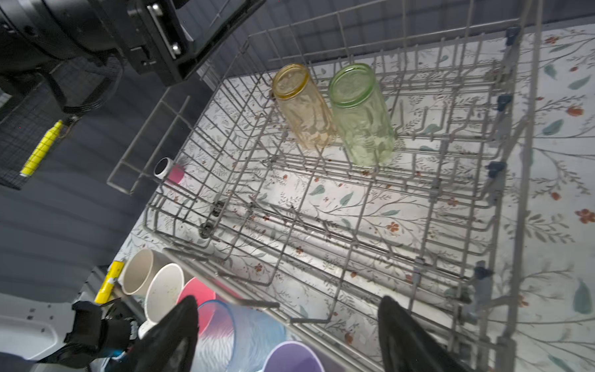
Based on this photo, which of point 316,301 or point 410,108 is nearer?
point 316,301

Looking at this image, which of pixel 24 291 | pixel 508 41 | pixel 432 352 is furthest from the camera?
pixel 24 291

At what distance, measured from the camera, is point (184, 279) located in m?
0.389

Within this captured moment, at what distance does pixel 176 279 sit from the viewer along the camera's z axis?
0.403 metres

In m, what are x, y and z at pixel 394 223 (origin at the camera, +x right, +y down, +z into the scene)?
(0.153, 0.056, 0.363)

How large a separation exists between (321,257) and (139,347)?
342 millimetres

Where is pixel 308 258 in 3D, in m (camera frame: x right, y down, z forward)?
(0.018, 0.120, 0.397)

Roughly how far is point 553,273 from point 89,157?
963 mm

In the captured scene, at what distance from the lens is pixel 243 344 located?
25.6 cm

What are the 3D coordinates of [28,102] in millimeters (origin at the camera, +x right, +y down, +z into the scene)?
(-616, -178, 476)

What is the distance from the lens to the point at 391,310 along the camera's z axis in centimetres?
8.8

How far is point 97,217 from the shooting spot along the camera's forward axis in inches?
25.40

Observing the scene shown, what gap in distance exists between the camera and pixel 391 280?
0.332 m

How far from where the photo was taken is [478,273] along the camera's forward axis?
210 millimetres

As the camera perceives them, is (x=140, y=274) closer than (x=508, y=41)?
No

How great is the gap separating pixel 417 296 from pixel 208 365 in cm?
28.1

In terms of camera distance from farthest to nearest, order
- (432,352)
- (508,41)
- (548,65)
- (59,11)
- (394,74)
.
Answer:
(394,74) → (548,65) → (508,41) → (59,11) → (432,352)

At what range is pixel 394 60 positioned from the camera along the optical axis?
20.33 inches

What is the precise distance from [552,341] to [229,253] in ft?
1.448

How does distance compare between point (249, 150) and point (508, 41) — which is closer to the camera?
point (508, 41)

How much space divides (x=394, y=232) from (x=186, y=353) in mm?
340

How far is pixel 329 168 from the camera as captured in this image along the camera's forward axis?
46.0cm

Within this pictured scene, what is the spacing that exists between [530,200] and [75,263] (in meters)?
1.016
